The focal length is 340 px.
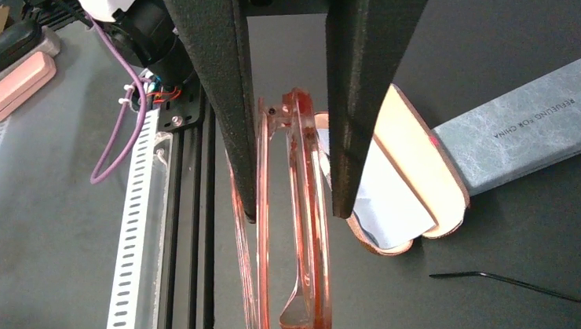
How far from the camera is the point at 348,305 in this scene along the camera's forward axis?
0.305 metres

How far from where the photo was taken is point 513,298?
10.50 inches

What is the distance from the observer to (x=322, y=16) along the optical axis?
18.59 inches

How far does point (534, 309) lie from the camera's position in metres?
0.260

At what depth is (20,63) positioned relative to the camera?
2.216 ft

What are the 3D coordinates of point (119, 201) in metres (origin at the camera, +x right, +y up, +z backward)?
(-0.231, -0.050, -0.453)

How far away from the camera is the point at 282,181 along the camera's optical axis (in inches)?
15.00

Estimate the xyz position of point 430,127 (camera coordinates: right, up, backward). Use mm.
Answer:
(143, 38, -349)

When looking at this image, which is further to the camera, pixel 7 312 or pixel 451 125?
pixel 7 312

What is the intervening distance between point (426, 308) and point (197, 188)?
28.4cm

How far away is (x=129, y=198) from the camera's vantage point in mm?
448

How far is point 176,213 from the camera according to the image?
0.418 meters

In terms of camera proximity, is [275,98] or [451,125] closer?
[451,125]

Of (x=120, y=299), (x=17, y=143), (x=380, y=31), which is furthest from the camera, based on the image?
(x=17, y=143)

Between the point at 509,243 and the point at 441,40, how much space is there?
0.232 m

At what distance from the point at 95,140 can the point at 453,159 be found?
1.664 ft

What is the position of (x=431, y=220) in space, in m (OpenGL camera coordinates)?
(0.120, -0.048, -0.293)

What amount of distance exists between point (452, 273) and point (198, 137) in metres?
0.335

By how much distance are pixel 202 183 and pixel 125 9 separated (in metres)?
0.214

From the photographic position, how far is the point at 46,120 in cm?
60.4

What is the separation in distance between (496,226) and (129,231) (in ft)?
1.324

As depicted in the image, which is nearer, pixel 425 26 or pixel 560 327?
pixel 560 327

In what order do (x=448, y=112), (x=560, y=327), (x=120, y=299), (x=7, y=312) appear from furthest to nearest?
1. (x=7, y=312)
2. (x=120, y=299)
3. (x=448, y=112)
4. (x=560, y=327)
